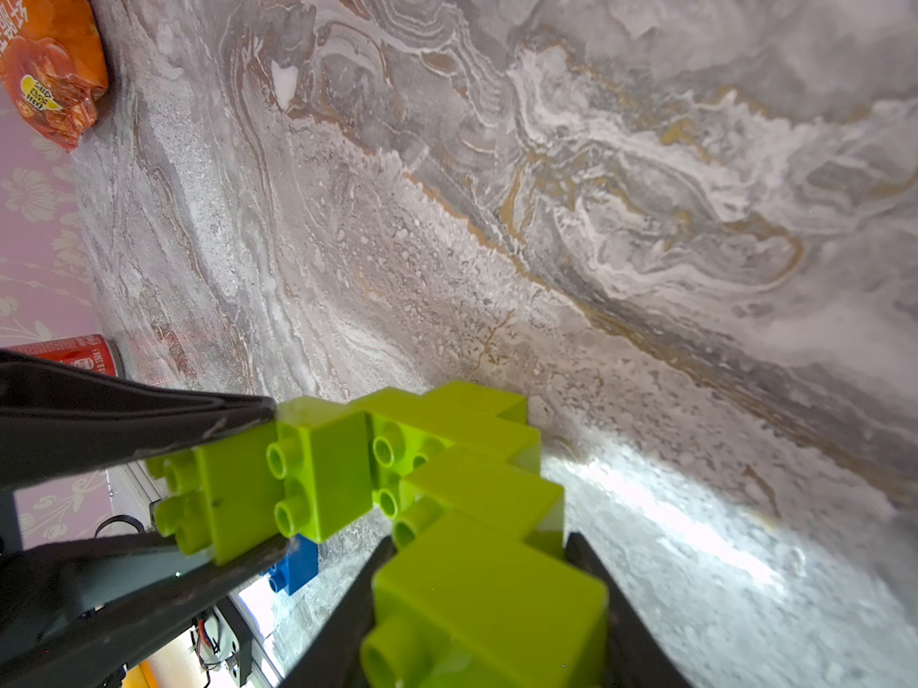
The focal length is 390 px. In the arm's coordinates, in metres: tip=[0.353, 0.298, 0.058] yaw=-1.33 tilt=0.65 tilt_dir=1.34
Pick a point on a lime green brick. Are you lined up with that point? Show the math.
Lime green brick: at (489, 614)
Spot straight below the gripper: (554, 473)
Error right in the image: about 0.020 m (measured in the arm's xy plane; from this camera angle, the point appears left of the landing spot)
Error up in the image: about 0.019 m (measured in the arm's xy plane; from this camera angle, the point appears below the landing spot)
Image right, in the arm's axes = (cos(yaw), sin(yaw)) = (cos(-1.33), sin(-1.33)) = (0.238, -0.971)
Image up, in the arm's axes = (-sin(yaw), cos(yaw)) = (0.971, 0.238)
Move = error right * image right + error up * image up = 0.020 * (0.238, -0.971) + 0.019 * (0.971, 0.238) = (0.023, -0.015) m
New position = tip + move = (0.353, 0.298) + (0.023, -0.015) = (0.376, 0.283) m
Length of the move = sqrt(0.023^2 + (-0.015)^2) = 0.027 m
Lined up (within 0.02 m)? 0.027 >= 0.02, so no
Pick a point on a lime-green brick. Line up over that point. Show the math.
Lime-green brick: at (317, 457)
Spot straight below the gripper: (554, 473)
Error right in the image: about -0.045 m
Error up in the image: about 0.016 m
Image right, in the arm's axes = (cos(yaw), sin(yaw)) = (cos(-1.33), sin(-1.33)) = (0.238, -0.971)
Image up, in the arm's axes = (-sin(yaw), cos(yaw)) = (0.971, 0.238)
Move = error right * image right + error up * image up = -0.045 * (0.238, -0.971) + 0.016 * (0.971, 0.238) = (0.005, 0.048) m
New position = tip + move = (0.353, 0.298) + (0.005, 0.048) = (0.358, 0.346) m
Length of the move = sqrt(0.005^2 + 0.048^2) = 0.048 m
Lined up before moving (within 0.02 m)? 0.048 >= 0.02, so no
